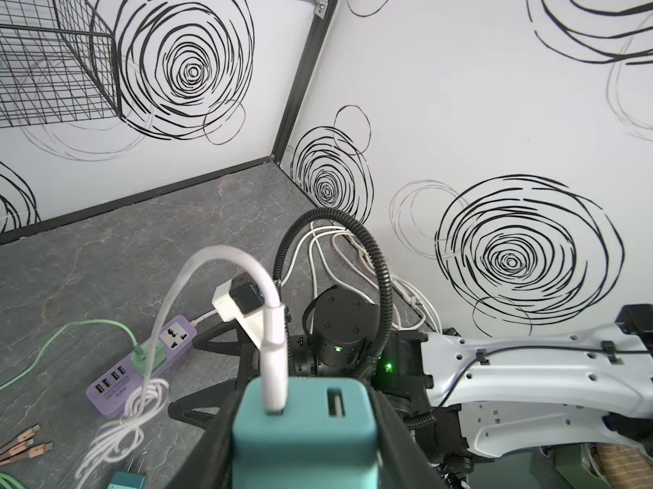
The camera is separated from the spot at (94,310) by 43.5 cm.
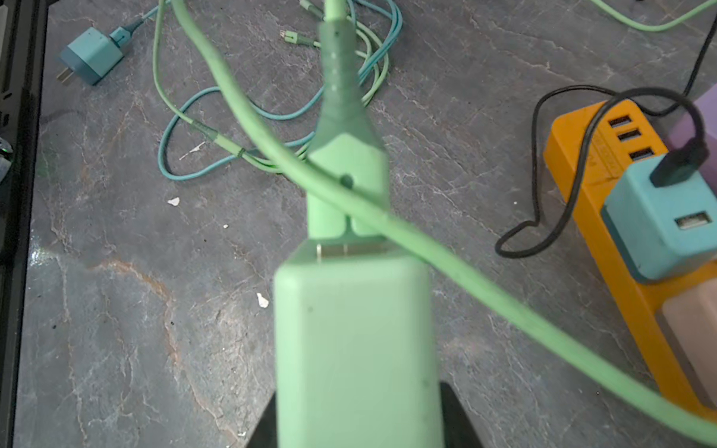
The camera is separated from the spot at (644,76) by 25.9 cm.
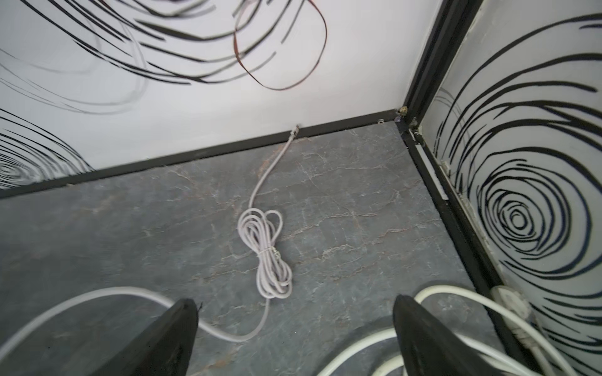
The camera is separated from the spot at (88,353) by 24.9 cm.
